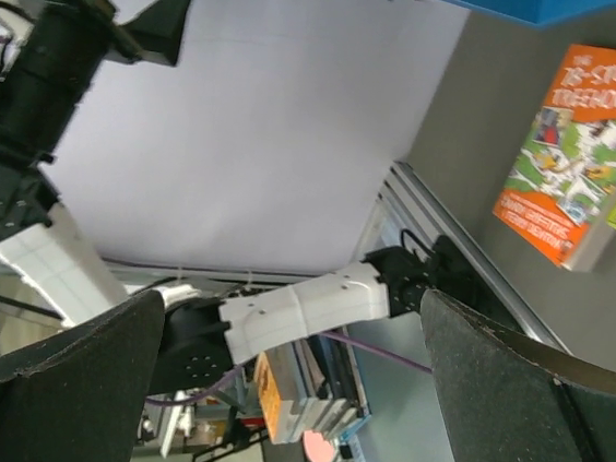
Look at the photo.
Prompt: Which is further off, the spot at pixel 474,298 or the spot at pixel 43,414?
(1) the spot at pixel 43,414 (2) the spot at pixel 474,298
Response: 2

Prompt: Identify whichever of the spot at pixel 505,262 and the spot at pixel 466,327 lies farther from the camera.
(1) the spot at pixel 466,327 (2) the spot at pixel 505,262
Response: 2

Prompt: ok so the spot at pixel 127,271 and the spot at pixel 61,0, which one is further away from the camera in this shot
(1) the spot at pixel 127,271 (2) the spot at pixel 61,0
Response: 1

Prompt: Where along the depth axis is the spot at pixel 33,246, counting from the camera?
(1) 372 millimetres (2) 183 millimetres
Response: 1

